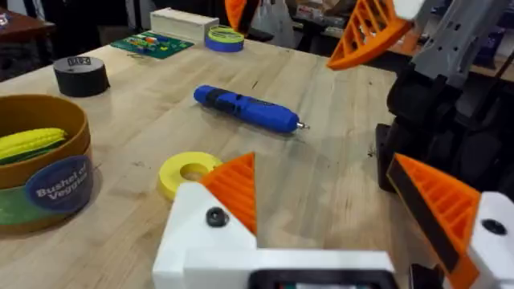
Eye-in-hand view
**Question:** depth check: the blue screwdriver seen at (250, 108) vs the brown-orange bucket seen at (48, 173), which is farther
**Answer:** The blue screwdriver

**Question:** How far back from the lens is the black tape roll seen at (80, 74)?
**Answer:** Approximately 52.4 centimeters

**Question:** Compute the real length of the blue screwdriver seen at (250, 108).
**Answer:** Approximately 22.1 centimeters

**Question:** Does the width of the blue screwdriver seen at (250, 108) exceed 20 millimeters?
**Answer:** Yes

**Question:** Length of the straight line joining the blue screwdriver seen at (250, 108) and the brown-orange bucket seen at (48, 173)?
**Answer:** Approximately 32.0 centimeters

